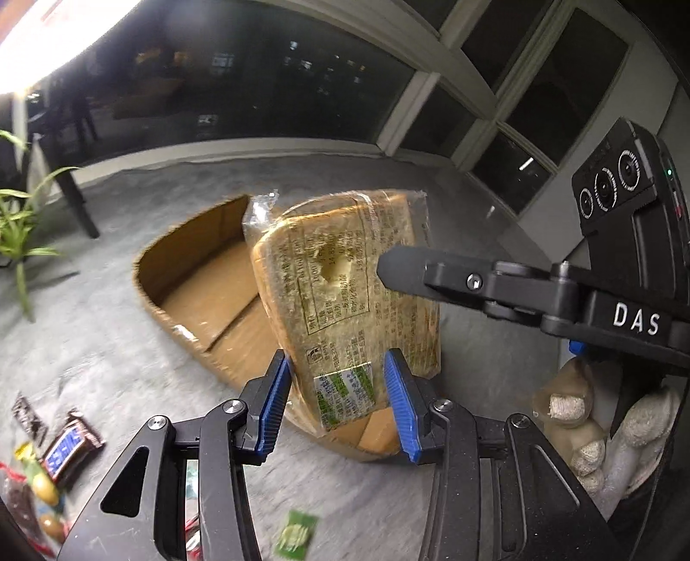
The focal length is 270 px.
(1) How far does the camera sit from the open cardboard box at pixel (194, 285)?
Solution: approximately 243 mm
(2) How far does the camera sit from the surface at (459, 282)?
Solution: approximately 86 mm
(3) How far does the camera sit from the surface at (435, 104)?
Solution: approximately 742 mm
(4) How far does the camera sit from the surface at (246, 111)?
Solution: approximately 408 mm
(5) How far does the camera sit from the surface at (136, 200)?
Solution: approximately 279 mm
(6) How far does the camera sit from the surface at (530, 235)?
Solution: approximately 1094 mm
